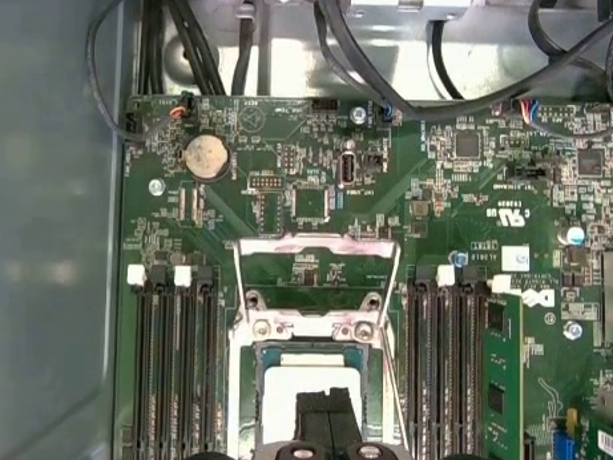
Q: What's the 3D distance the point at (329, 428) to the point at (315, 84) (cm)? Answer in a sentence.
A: I get 17.8 cm.
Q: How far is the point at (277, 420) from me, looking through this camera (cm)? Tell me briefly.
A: About 23.6 cm from the camera.
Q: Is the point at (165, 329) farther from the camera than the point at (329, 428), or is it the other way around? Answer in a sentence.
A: The farther one is the point at (165, 329).
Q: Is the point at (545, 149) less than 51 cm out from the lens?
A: Yes
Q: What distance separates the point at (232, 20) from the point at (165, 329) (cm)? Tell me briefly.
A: approx 15.7 cm
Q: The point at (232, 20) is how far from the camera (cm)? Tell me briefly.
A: Estimated at 26.6 cm.
